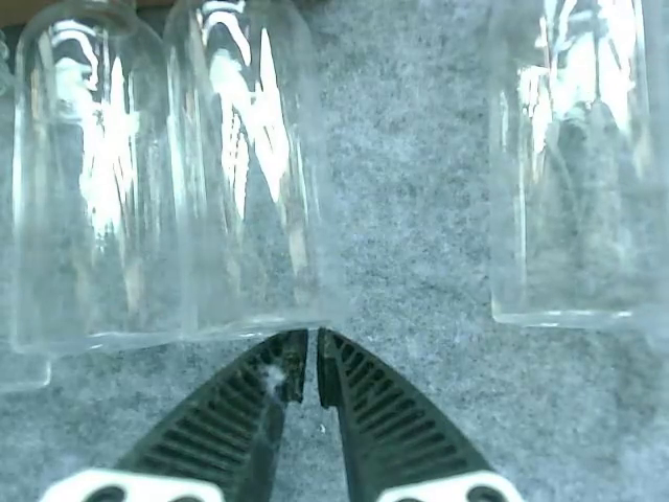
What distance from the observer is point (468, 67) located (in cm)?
14.8

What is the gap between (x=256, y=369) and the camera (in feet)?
0.353

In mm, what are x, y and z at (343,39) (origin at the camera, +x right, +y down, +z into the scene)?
(-1, -69, 153)

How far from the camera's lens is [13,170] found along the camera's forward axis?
0.487 ft

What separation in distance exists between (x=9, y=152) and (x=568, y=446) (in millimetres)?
186

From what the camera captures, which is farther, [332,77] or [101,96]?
[332,77]

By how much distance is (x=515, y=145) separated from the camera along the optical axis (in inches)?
5.61

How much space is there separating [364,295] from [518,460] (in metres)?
0.061

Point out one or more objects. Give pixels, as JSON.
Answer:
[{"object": "bottles", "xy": [251, 158]}]

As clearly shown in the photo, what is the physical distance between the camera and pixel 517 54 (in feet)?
0.482

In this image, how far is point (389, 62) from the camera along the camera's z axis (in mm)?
150

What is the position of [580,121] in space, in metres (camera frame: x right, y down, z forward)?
(0.070, -0.039, 0.142)

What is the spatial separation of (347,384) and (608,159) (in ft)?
0.335

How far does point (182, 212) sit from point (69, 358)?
0.055 meters

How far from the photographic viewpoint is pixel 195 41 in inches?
4.96

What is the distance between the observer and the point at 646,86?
0.142 meters
